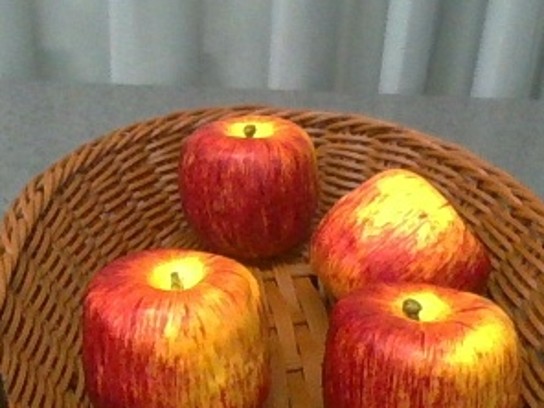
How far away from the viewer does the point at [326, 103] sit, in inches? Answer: approx. 25.4 in
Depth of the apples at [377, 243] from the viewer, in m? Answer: approx. 0.294 m
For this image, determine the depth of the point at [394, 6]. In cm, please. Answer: approx. 64.1 cm
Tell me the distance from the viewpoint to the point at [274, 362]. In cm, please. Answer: approx. 31.7 cm
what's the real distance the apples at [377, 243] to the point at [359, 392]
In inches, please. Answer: approx. 2.9 in
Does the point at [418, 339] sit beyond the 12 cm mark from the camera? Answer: yes
